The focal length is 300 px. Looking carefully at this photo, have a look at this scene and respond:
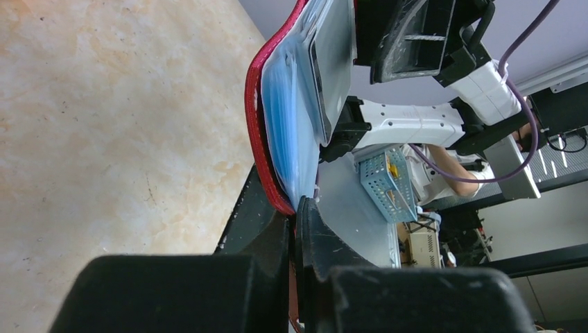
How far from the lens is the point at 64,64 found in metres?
0.263

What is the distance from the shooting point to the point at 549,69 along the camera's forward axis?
0.660 metres

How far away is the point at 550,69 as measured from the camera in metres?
0.659

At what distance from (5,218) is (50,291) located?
56 millimetres

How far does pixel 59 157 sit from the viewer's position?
0.234m

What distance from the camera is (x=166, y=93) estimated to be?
354 millimetres

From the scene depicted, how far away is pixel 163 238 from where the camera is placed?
0.931 feet

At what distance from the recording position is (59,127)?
0.242m

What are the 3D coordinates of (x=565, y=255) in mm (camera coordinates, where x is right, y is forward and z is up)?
(2978, 3309, -994)

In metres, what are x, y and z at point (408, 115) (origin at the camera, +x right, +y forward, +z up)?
(0.175, 0.478, 0.082)

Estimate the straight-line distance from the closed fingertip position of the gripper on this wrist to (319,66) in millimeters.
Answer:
73

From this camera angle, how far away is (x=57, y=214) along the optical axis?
0.720 feet

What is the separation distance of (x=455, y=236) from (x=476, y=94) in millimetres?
5898

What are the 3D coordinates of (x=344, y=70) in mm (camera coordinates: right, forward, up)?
(31, 200, 64)

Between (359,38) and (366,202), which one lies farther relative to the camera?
(366,202)

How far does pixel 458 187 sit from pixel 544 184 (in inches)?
143.54

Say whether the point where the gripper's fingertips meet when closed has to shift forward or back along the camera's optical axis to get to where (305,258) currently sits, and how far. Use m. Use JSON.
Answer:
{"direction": "back", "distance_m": 0.068}

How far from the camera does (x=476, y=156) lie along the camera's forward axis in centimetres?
131.2

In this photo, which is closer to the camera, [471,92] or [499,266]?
[471,92]

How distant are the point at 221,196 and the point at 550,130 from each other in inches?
33.95

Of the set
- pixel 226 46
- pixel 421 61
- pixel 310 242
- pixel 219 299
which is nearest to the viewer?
pixel 219 299

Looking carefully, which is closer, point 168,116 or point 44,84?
point 44,84

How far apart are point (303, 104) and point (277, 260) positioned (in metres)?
0.089

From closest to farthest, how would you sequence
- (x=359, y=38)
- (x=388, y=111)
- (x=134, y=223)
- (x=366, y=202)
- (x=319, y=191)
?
(x=359, y=38), (x=134, y=223), (x=388, y=111), (x=319, y=191), (x=366, y=202)

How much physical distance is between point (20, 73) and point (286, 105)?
0.243 m

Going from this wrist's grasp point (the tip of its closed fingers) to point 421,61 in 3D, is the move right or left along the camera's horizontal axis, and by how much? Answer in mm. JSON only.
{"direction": "right", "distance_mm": 86}

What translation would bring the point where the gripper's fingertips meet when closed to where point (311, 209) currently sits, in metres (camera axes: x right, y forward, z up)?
(0.005, -0.020, 0.001)
